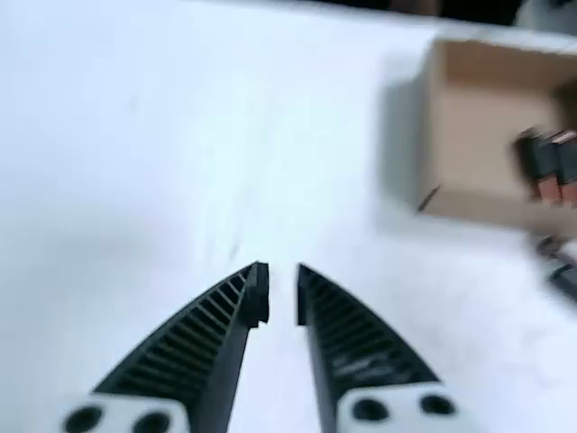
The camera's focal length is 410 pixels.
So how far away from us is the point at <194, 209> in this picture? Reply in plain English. From the viewpoint of this photo, the point at <194, 209> is 323 millimeters away.
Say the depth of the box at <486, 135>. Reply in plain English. The box at <486, 135> appears at a camera distance of 356 millimeters.
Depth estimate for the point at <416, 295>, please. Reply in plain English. The z-distance from the camera to the point at <416, 295> is 295 millimeters.
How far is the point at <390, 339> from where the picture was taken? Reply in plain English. The point at <390, 339> sits 94 millimeters from the camera.
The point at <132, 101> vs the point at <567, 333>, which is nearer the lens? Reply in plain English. For the point at <132, 101> versus the point at <567, 333>, closer to the camera is the point at <567, 333>.
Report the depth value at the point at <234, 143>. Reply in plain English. The point at <234, 143> is at a depth of 351 millimeters.
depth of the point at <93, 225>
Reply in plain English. The point at <93, 225> is at a depth of 317 millimeters.
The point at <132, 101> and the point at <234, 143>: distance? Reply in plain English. distance from the point at <132, 101> to the point at <234, 143> is roughly 105 millimeters
